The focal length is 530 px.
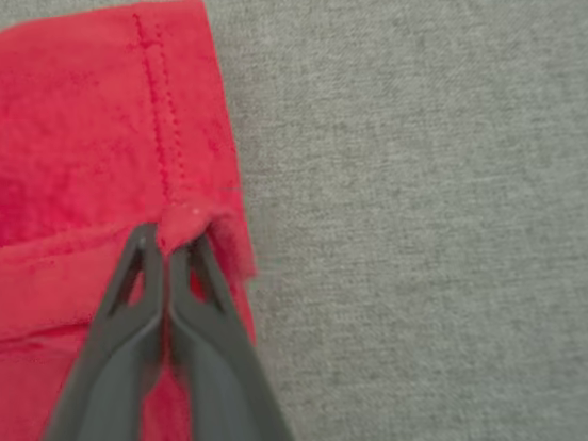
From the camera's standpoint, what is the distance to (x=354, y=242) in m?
0.132

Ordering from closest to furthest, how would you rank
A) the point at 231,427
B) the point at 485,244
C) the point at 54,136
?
the point at 231,427, the point at 54,136, the point at 485,244

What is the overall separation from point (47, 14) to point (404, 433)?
5.67 inches

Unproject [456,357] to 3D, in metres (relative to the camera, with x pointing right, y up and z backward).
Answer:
(0.033, -0.029, -0.127)

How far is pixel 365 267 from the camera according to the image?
0.130 meters

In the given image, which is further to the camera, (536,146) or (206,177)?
(536,146)

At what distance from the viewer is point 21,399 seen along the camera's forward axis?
0.106 meters

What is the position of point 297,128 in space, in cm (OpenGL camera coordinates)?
(0.1, 2.3, -13.9)

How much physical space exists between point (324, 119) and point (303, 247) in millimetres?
34

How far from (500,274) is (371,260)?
2.7cm

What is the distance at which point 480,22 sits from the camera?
0.500ft

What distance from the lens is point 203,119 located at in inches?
4.68

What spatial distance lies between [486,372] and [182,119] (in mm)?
84

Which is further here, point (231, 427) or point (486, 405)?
point (486, 405)

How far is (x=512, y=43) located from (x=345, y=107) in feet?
0.151

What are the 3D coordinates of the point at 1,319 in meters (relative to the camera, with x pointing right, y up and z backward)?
(-0.062, -0.022, -0.104)

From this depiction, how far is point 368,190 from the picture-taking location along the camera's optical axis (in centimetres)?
13.6

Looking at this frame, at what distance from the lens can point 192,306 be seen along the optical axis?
0.080m

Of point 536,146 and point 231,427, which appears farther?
point 536,146

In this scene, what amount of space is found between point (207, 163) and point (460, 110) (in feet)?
0.216

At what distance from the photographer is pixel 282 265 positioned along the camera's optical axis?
12.8 cm

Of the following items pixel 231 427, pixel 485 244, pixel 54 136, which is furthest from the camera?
pixel 485 244

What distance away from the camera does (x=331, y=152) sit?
0.138 meters
